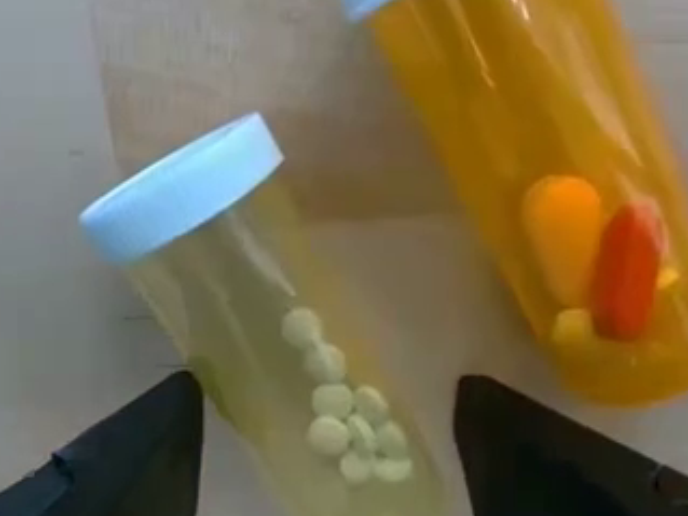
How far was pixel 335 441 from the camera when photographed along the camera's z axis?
0.103m

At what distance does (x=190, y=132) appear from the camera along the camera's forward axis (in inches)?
4.34

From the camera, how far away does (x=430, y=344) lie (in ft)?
0.382

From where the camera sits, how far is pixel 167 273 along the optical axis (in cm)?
9.6

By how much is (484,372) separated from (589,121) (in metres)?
0.049

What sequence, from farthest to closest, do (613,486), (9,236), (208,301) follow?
(9,236) → (208,301) → (613,486)

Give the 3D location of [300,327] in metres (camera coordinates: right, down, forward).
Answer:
(-0.006, 0.010, 0.099)

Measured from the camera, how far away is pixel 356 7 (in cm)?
8.7

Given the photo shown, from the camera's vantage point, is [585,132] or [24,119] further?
[24,119]

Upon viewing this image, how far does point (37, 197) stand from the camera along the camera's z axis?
4.60 inches

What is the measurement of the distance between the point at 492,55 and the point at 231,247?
0.041m

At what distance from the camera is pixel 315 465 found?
105mm

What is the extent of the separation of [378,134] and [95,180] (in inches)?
1.87

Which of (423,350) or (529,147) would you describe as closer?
(529,147)

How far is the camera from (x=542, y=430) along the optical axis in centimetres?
8.6

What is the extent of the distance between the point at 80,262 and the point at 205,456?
0.043 metres

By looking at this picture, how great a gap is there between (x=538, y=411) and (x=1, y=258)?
0.094 m

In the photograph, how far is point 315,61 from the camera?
4.13 inches

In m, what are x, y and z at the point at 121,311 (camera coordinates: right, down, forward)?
(-0.040, 0.010, 0.122)

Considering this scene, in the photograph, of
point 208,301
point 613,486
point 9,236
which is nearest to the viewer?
point 613,486

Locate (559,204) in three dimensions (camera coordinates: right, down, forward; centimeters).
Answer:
(2.5, -0.6, 8.5)

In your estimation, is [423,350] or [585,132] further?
[423,350]

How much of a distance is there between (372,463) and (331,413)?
1.0cm
